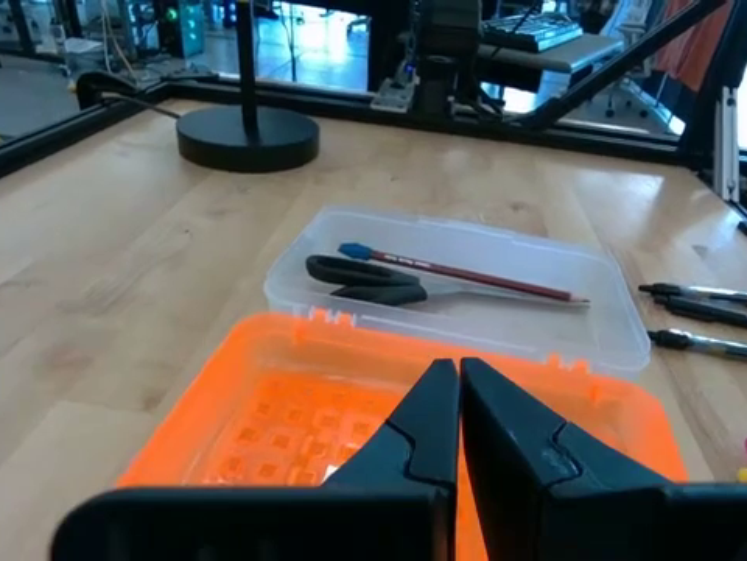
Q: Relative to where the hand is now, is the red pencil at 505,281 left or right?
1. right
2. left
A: 1
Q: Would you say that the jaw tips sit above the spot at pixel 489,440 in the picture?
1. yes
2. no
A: 1
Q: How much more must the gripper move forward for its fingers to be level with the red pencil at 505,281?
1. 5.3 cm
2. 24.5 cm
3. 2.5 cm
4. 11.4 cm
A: 2
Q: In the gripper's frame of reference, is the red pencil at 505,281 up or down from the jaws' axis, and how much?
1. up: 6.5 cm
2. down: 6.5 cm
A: 2
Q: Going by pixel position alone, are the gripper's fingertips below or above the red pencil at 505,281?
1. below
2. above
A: 1
